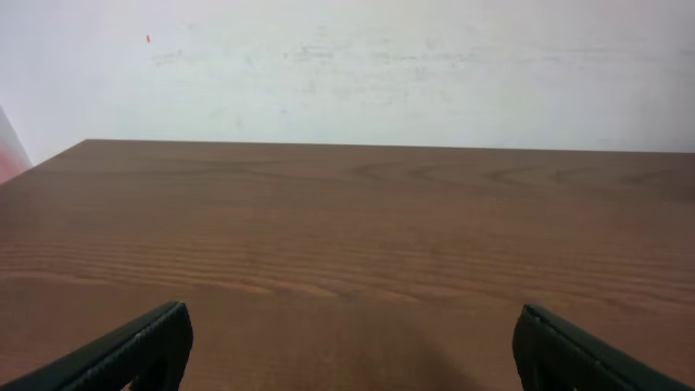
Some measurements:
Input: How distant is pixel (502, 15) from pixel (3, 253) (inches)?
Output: 27.9 inches.
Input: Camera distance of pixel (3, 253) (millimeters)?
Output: 378 millimeters.
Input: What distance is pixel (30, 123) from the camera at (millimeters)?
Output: 682 millimeters.
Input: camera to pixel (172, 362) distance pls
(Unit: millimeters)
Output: 86 millimeters.
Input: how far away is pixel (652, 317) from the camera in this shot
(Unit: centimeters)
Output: 29.9 centimeters.
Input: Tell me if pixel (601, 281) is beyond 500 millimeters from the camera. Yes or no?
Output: No.
